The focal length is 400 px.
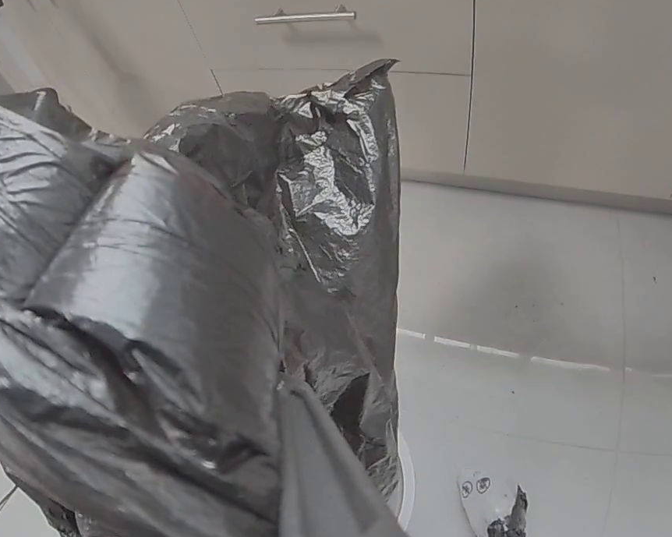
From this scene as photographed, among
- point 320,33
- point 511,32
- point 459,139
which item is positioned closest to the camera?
point 511,32

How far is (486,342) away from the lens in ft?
2.272

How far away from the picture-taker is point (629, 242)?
28.20 inches

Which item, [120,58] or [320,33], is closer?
[320,33]

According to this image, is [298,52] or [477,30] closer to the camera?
[477,30]

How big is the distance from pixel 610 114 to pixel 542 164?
14.9 centimetres

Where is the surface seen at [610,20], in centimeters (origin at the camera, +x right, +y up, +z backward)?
(33.7, 26.3, -37.3)

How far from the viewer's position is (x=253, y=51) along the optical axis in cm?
57.7

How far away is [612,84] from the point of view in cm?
45.0

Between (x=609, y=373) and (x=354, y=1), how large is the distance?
0.701m

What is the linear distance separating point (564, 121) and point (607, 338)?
1.232 ft

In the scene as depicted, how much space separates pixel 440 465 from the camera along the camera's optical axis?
0.621 meters

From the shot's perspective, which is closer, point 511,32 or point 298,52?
point 511,32

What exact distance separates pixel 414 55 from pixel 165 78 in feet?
1.626

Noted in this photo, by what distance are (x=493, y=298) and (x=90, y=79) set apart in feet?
3.222

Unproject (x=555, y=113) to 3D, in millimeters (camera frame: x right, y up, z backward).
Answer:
(325, 205, -527)

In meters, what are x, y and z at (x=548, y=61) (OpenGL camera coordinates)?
(0.286, 0.249, -0.454)

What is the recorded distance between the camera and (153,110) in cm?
79.7

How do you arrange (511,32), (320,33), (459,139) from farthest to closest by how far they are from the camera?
(459,139)
(320,33)
(511,32)

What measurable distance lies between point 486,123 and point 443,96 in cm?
8.3

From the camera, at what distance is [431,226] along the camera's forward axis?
0.810 meters

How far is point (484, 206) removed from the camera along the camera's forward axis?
2.651 feet

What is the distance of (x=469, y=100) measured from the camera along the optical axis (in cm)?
55.6
